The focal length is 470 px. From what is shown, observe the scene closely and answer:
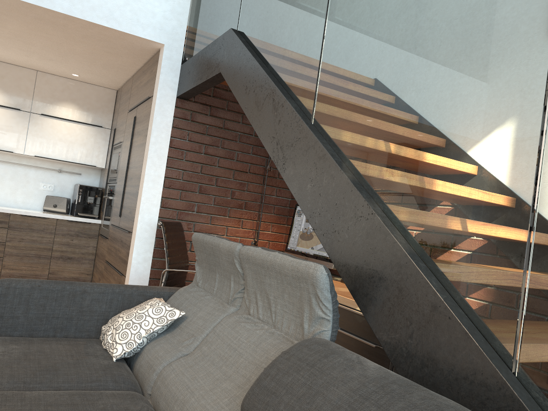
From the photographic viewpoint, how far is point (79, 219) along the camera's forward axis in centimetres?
526

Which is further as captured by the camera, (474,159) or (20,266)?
(20,266)

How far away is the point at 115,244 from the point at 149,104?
1365mm

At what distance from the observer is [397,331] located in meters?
1.39

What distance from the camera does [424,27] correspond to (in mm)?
1530

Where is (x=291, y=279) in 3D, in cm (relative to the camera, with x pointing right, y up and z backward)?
(6, -26, -167)

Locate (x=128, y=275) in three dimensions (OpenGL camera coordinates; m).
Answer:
(-1.16, -0.56, -3.80)

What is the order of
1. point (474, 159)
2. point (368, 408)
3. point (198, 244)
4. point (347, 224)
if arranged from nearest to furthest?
point (368, 408), point (474, 159), point (347, 224), point (198, 244)

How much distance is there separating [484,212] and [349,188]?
1.75 feet

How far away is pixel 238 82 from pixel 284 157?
83 centimetres

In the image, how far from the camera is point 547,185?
1.10 metres

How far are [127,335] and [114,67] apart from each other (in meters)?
3.36

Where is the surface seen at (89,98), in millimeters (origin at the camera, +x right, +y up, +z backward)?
(-2151, 1242, -5522)

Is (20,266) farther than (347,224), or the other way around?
(20,266)

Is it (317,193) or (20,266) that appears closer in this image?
(317,193)

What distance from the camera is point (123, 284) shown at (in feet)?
8.27

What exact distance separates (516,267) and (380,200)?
1.76ft

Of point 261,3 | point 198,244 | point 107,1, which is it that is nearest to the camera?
point 198,244

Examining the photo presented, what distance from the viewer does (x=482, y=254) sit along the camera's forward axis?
1.22m

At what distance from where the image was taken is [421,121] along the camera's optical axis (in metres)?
1.48

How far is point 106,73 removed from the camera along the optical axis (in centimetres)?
496

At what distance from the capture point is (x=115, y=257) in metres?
4.35

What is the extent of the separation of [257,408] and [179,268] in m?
2.46
